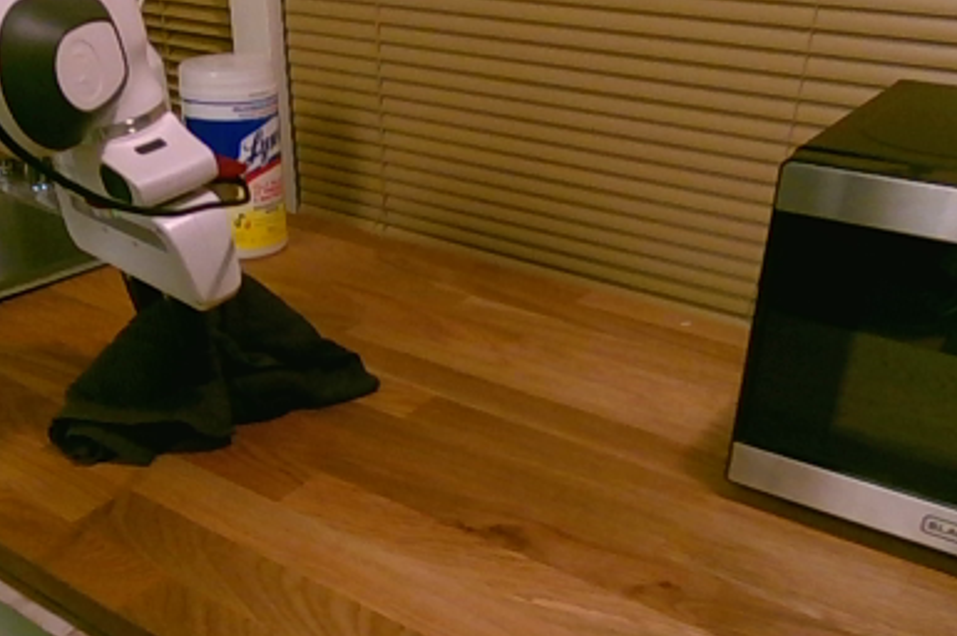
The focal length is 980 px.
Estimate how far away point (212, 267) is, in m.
0.679
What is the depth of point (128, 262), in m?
0.743
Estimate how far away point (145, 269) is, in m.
0.725
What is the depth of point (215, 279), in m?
0.684
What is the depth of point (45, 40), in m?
0.547
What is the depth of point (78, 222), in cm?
77.8
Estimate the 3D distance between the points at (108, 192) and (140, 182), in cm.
3.8
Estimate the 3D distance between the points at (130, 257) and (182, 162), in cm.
11.0
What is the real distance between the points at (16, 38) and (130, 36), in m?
0.117
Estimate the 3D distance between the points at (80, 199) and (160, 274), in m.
0.110
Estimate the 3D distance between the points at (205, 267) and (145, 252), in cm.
6.3
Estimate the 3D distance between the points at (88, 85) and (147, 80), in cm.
9.9
